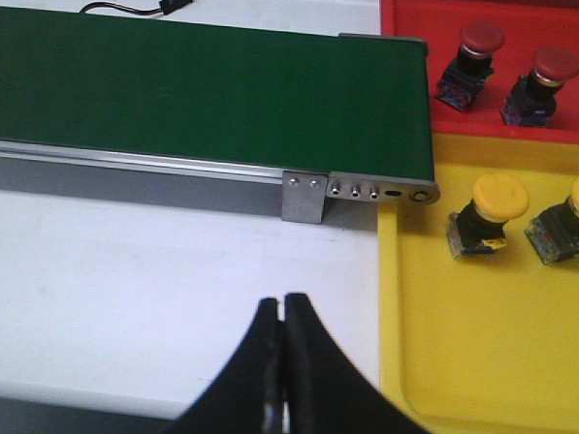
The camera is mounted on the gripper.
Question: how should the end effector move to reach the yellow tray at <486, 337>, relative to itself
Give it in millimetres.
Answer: 146 mm to the right, 143 mm down and 196 mm forward from the fingertips.

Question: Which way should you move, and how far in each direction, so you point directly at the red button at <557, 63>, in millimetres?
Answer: Translate 223 mm to the right and 39 mm up.

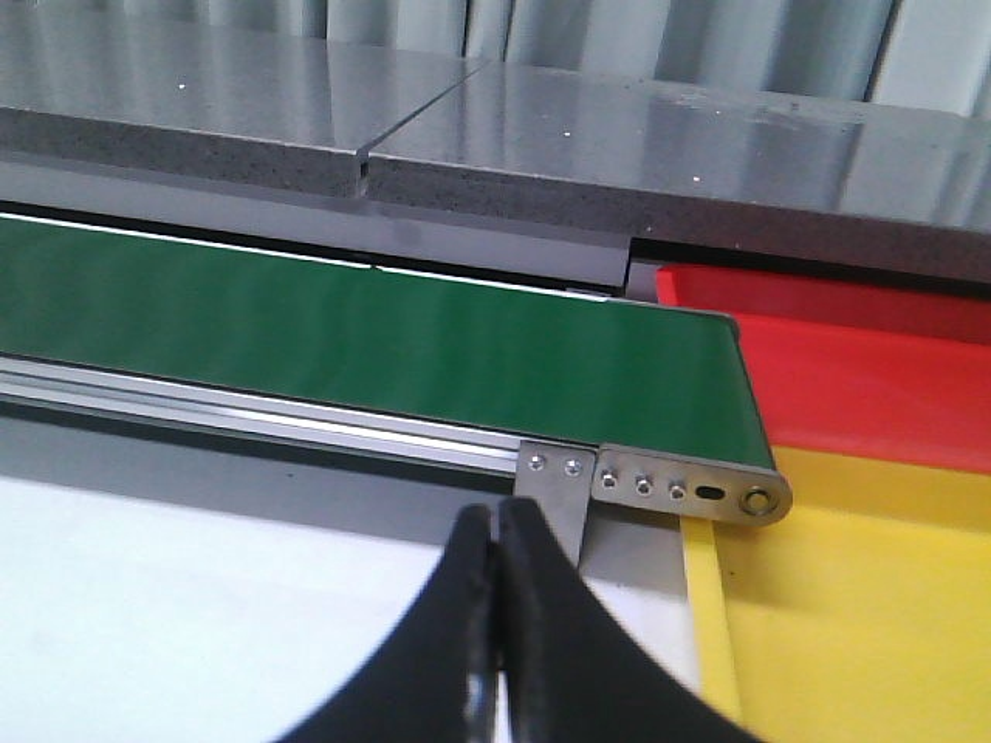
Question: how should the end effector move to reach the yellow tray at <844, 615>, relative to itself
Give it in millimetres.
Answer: 152 mm to the right, 156 mm down and 181 mm forward from the fingertips.

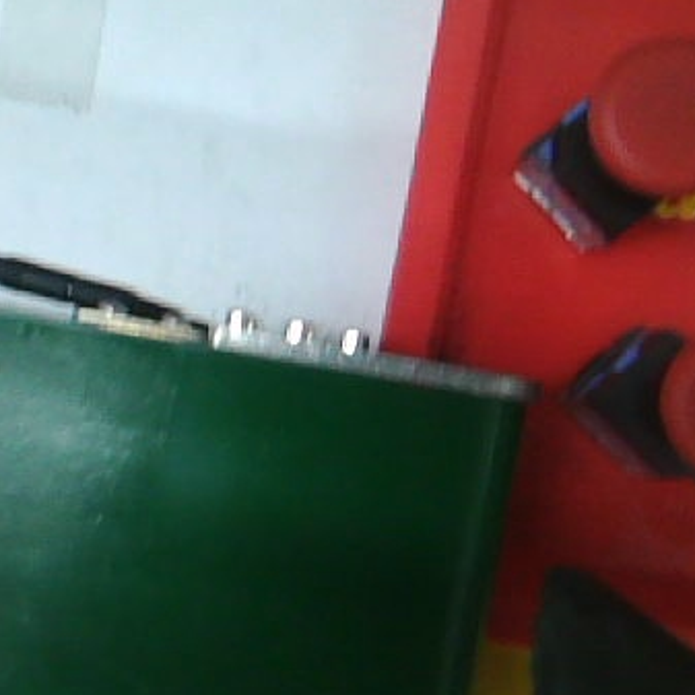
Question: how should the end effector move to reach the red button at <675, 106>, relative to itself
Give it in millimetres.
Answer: 95 mm to the right, 48 mm up and 144 mm forward from the fingertips.

